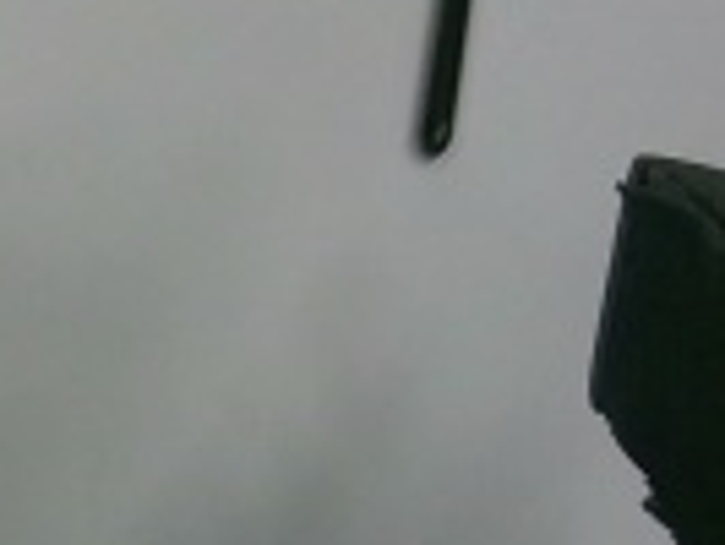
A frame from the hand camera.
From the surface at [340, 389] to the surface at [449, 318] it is 2.2 centimetres.
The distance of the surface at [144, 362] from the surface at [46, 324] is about 1.7 centimetres.
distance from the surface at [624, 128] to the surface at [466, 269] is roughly 4.3 centimetres
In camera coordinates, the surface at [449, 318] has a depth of 20.1 centimetres.
